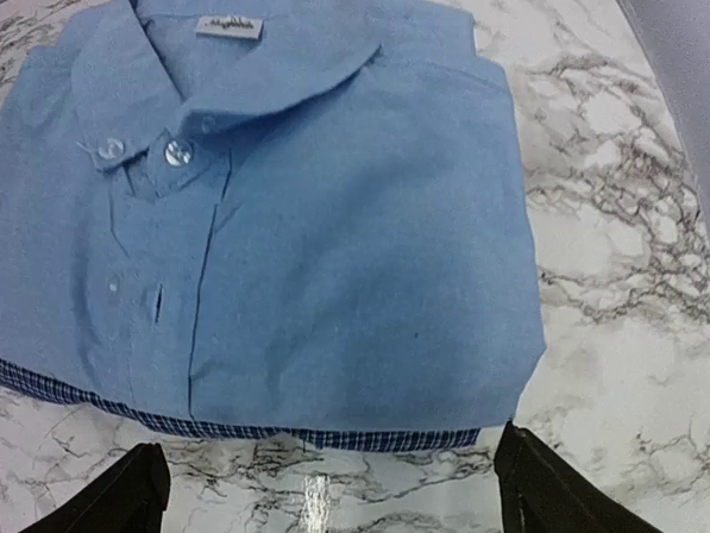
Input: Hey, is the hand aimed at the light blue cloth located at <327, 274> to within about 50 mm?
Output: yes
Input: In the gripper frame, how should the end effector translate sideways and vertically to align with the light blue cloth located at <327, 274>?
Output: Aligning the claw with the light blue cloth located at <327, 274> in the gripper's frame takes 2 mm to the right and 22 mm up.
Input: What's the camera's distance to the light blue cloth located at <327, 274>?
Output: The camera is separated from the light blue cloth located at <327, 274> by 142 mm.
